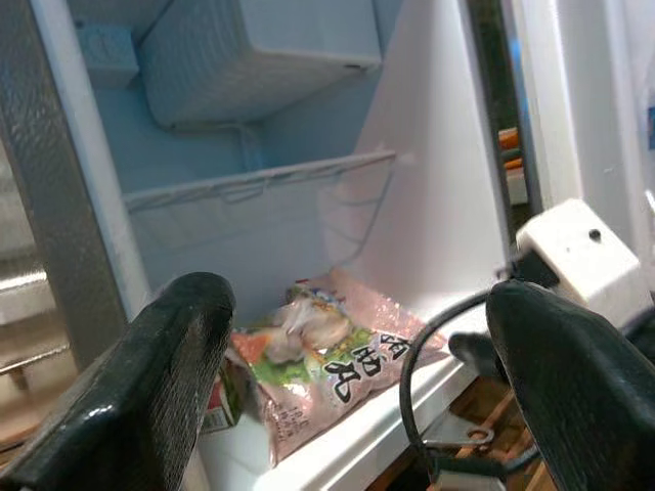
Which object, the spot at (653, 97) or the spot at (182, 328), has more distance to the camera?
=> The spot at (653, 97)
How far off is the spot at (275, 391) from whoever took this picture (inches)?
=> 11.1 inches
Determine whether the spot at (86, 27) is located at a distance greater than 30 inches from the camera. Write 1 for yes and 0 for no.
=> 0
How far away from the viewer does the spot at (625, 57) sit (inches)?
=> 13.3 inches
